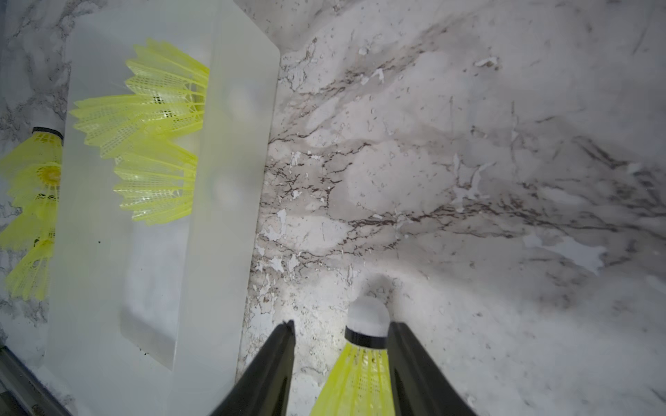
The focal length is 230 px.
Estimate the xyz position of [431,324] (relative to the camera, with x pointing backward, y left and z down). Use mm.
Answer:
(-138, -57, 65)

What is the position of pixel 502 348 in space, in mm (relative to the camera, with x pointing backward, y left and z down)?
(-125, -90, 71)

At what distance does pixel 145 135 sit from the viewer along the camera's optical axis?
195mm

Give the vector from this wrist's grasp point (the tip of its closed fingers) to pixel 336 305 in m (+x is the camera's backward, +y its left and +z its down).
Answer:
(-0.066, -0.001, 0.013)

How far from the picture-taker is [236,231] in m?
0.169

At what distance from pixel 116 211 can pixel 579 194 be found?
0.363 metres

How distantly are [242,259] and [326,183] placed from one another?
86mm

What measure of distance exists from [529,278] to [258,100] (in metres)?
0.194

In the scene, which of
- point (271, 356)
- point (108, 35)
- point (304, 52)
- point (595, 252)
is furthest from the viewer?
point (108, 35)

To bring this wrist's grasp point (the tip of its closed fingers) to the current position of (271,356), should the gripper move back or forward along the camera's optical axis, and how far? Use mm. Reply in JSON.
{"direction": "back", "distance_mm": 21}

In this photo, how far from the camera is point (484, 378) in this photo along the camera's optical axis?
12.8cm

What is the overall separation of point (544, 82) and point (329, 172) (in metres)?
0.126

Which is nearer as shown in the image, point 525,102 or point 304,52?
point 525,102

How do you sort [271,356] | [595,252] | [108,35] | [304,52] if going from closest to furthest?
[271,356], [595,252], [304,52], [108,35]

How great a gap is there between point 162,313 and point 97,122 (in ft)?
0.554

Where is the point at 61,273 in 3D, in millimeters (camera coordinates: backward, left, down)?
(-207, 243, 56)

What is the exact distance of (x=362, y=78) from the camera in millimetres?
156

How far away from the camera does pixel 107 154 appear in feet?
0.615

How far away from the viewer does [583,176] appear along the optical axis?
11.3 centimetres

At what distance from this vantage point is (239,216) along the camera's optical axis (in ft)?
0.553

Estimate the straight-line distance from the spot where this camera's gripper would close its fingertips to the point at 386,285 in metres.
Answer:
0.062

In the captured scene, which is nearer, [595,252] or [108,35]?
[595,252]

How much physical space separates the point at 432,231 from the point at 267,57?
15.8cm

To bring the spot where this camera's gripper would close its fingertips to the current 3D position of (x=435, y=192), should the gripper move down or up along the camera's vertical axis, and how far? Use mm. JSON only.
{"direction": "up", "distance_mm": 59}

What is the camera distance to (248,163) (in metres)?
0.168

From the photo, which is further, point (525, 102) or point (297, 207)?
point (297, 207)

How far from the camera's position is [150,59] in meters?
0.154
